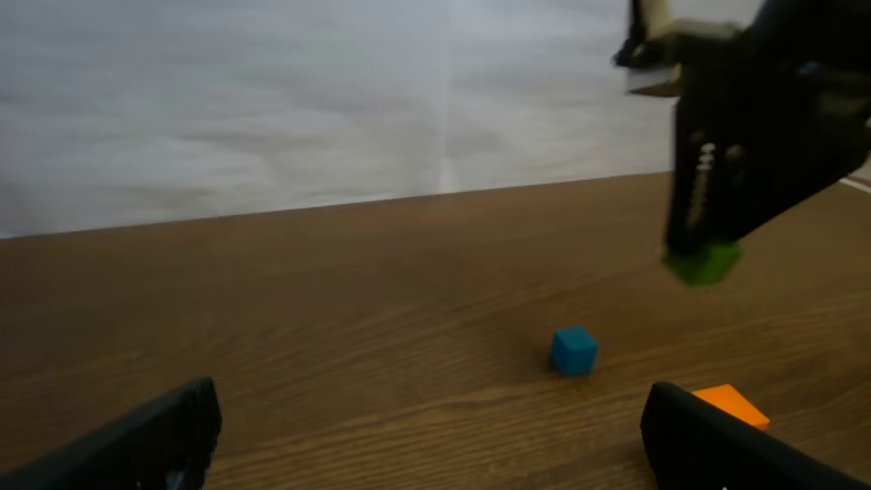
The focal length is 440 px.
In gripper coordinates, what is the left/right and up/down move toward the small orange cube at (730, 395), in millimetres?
right: 168, down: 116
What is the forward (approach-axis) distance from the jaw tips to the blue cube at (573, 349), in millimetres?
210
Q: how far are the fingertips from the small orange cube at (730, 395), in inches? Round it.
9
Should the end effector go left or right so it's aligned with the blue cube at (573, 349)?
right
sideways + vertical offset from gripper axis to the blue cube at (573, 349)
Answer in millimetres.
right: 103, down: 153
